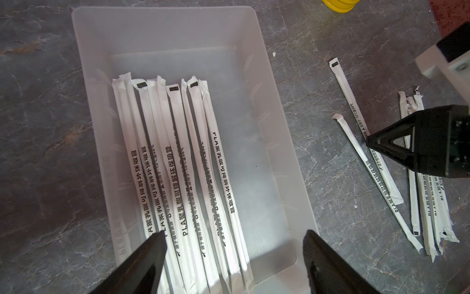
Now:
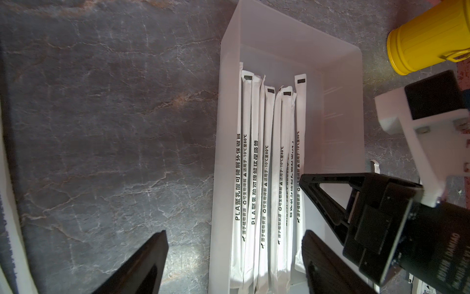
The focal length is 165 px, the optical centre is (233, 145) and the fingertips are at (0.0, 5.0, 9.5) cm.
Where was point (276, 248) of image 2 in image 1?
[223, 251]
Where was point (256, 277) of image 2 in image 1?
[205, 289]
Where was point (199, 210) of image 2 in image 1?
[122, 239]
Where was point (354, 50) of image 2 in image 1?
[247, 11]
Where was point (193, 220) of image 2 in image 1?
[118, 250]
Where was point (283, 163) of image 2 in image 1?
[206, 159]
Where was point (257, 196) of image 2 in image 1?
[183, 204]
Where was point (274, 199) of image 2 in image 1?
[206, 200]
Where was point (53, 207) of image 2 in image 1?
out of view
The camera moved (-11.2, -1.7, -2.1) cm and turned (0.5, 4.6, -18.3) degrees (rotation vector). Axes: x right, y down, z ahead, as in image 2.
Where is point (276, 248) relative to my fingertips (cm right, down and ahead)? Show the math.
Match in image 1: (223, 251)
Lens distortion: small
With the camera's turn undone = (223, 251) rotated by (-0.5, -4.6, 18.3) degrees = (176, 244)
Parallax in x = 176 - 276 = -100 px
Pixels from centre = 176 - 233 = -57 px
Depth = (focal length * move right - pixels from centre * move ahead) / parallax = (165 * (-11.2) - (-57) * (-2.1)) / (-100) = (-1848 - 119.7) / (-100) = -1967.7 / (-100) = 19.7 cm
Right of the camera ≈ 5.2 cm
Down from the camera ≈ 11.5 cm
Offset = (right, down, depth) - fingertips = (5.2, 11.5, 19.7) - (0.0, 5.0, 9.5) = (5.2, 6.5, 10.2) cm
Is that point where the fingertips would close? no
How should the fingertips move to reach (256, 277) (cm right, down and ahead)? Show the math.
Match in image 1: (205, 289)
Lens distortion: small
With the camera's turn undone = (205, 289) rotated by (-0.5, -4.6, 18.3) degrees = (145, 277)
Parallax in x = 145 - 256 = -111 px
Pixels from centre = 145 - 233 = -88 px
Depth = (focal length * move right - pixels from centre * move ahead) / parallax = (165 * (-11.2) - (-88) * (-2.1)) / (-111) = (-1848 - 184.8) / (-111) = -2032.8 / (-111) = 18.3 cm
Right of the camera ≈ 2.6 cm
Down from the camera ≈ 13.7 cm
Offset = (right, down, depth) - fingertips = (2.6, 13.7, 18.3) - (0.0, 5.0, 9.5) = (2.6, 8.7, 8.8) cm
Is that point where the fingertips would close? no
